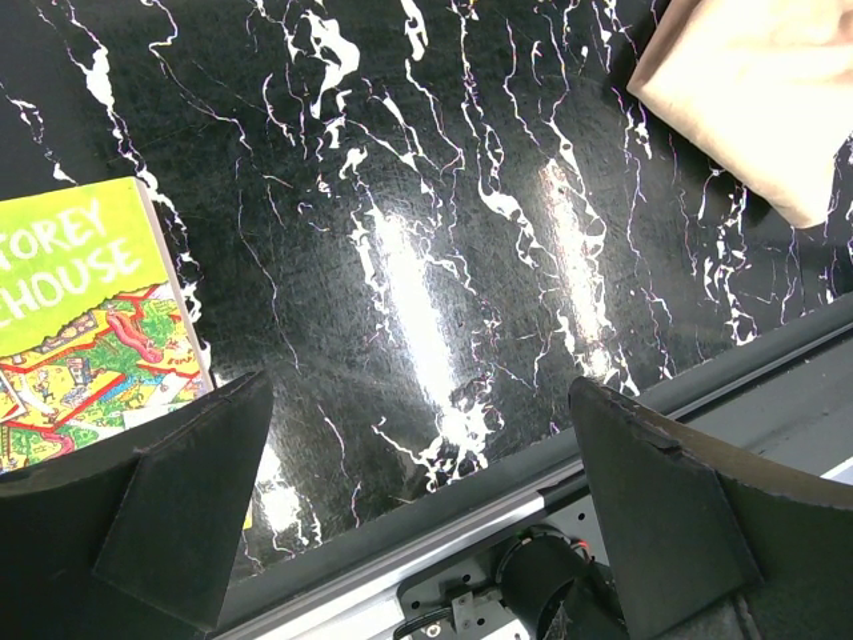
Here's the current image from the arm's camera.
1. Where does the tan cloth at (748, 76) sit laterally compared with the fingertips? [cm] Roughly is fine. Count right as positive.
+22
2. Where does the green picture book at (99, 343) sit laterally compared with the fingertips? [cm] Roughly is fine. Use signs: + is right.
-16
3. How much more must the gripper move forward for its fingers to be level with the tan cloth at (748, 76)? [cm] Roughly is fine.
28
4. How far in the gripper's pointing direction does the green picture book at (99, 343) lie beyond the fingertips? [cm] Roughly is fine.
8
